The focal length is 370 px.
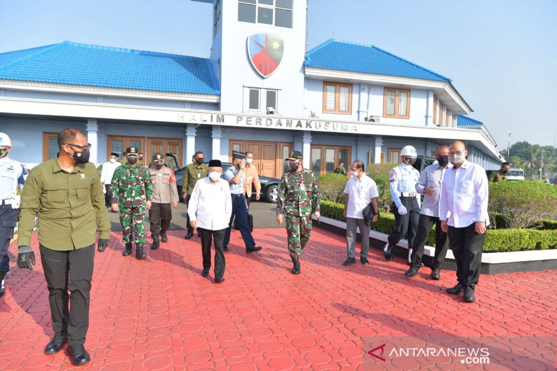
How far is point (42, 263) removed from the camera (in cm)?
321

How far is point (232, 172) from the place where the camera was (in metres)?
7.13

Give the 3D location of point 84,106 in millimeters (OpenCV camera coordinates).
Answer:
(-8090, -3304, 15367)

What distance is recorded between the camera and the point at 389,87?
21.1 m

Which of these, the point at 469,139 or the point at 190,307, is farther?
the point at 469,139

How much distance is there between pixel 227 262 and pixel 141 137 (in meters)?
13.3

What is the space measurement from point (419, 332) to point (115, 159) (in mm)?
9740

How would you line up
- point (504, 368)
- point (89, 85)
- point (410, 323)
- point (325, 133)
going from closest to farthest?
point (504, 368) → point (410, 323) → point (89, 85) → point (325, 133)

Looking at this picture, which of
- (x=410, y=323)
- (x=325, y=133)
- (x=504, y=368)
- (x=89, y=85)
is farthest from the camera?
(x=325, y=133)

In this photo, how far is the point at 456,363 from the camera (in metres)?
3.26

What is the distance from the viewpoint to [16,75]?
1622 centimetres

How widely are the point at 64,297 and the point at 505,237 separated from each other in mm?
6479

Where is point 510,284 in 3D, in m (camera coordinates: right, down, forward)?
(3.46, 1.47, 5.48)

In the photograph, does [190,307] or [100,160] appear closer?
[190,307]

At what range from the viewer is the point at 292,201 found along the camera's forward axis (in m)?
5.91

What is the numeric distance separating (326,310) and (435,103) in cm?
2174

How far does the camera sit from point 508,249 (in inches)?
248

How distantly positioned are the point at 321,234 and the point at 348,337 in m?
5.59

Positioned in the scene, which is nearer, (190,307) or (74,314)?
(74,314)

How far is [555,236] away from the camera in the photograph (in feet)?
21.8

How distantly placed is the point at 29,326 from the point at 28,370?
1.01 m

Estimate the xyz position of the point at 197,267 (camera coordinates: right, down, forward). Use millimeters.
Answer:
(-1349, 1380, 6164)

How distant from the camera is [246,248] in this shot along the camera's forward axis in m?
7.24
